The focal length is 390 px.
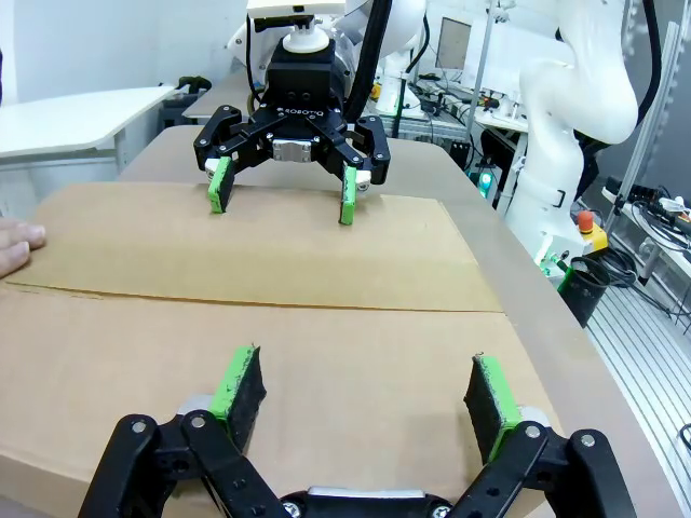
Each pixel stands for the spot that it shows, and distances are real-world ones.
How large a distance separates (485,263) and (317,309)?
300mm

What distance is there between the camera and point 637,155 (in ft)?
2.404

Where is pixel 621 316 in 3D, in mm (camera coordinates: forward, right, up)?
(608, 521, -99)

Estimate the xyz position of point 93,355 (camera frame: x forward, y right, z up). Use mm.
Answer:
(149, -115, -41)

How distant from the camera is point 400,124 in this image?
1485 mm

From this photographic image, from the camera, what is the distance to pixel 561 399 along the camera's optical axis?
0.280 meters

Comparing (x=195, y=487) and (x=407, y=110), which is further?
(x=407, y=110)

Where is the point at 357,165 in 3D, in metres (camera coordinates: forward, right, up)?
(0.275, 0.009, 0.071)

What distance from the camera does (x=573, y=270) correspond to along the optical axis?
565 mm

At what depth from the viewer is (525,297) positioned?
15.44 inches

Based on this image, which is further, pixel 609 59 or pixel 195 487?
pixel 609 59

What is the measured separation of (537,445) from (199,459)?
0.292 feet

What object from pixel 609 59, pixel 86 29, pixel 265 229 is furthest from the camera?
pixel 86 29

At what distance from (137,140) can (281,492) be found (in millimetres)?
2628

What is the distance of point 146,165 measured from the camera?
590mm

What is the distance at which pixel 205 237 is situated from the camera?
0.239m

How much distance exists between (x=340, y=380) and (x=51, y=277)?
184 millimetres

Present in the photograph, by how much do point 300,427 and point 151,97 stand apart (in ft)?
3.825

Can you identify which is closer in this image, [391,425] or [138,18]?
[391,425]

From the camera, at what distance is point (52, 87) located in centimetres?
126.5

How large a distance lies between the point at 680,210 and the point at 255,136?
3.816 ft

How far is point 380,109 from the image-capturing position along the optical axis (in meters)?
1.548

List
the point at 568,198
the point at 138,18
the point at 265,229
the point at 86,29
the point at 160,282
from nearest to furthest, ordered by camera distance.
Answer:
1. the point at 160,282
2. the point at 265,229
3. the point at 568,198
4. the point at 86,29
5. the point at 138,18
